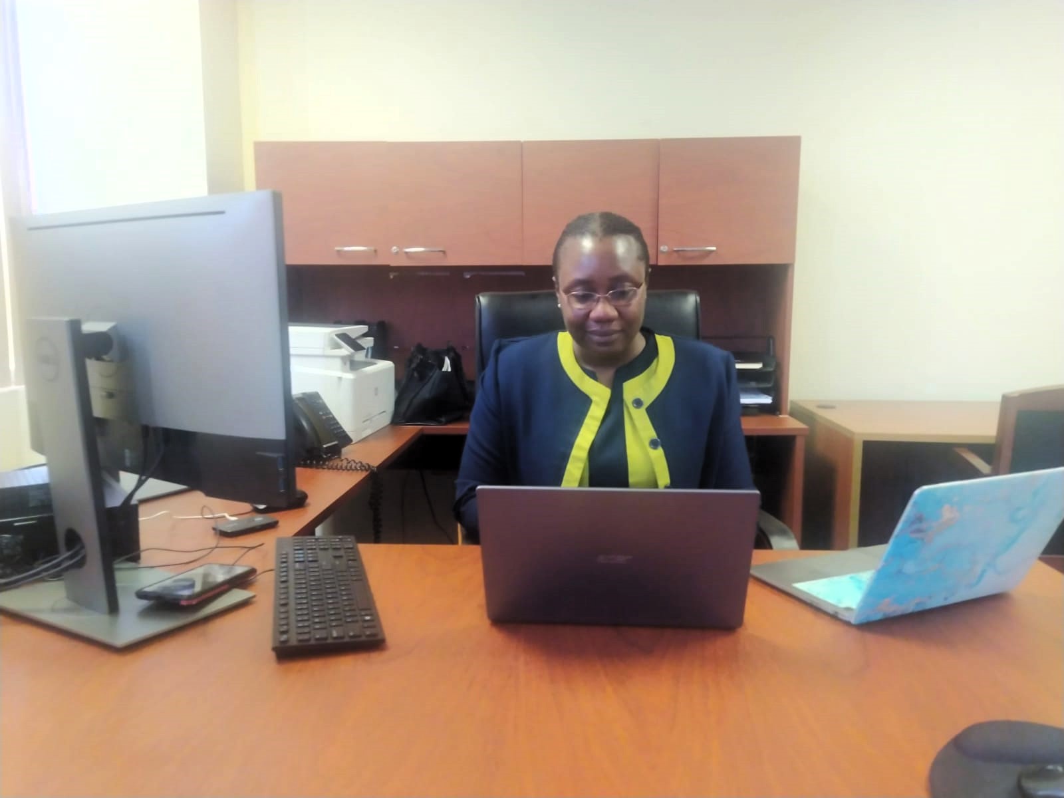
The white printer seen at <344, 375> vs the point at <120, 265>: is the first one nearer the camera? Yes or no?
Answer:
No.
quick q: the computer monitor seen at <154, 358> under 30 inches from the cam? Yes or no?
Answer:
No.
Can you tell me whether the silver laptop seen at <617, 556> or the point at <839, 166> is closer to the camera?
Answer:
The closer one is the silver laptop seen at <617, 556>.
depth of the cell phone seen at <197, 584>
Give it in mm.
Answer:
About 1137 millimetres.
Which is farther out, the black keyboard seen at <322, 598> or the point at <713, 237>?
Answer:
My answer is the point at <713, 237>.
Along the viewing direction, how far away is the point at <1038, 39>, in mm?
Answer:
Somewhere near 2647 millimetres.
